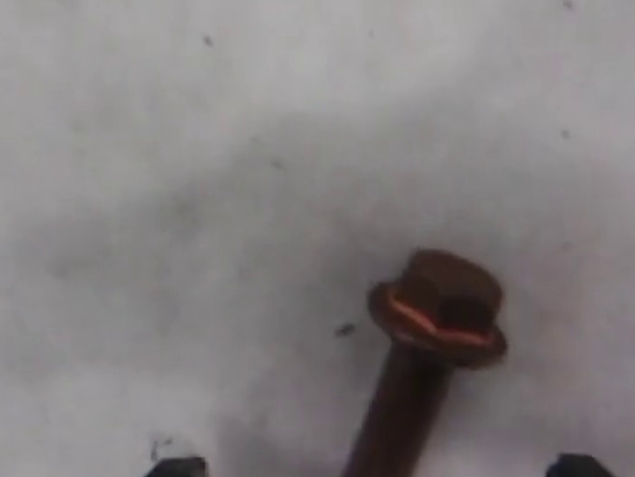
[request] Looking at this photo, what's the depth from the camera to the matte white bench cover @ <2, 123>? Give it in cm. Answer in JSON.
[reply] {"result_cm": 12.8}
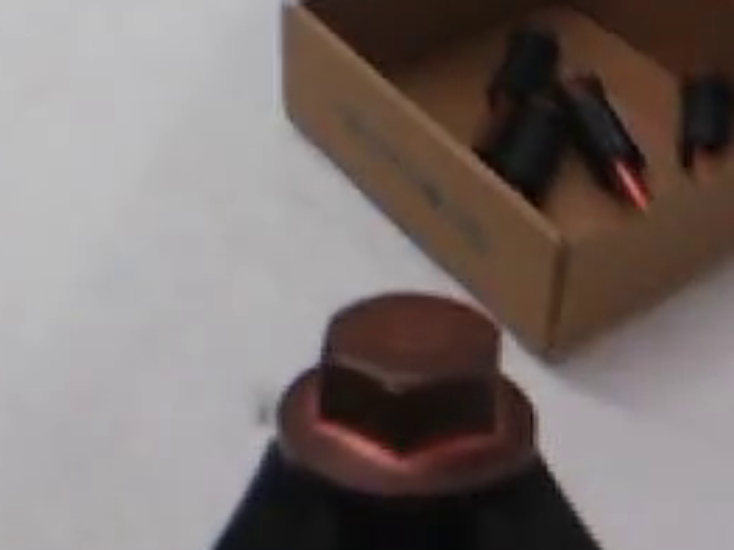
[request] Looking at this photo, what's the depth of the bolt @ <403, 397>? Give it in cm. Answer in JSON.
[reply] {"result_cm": 10.3}
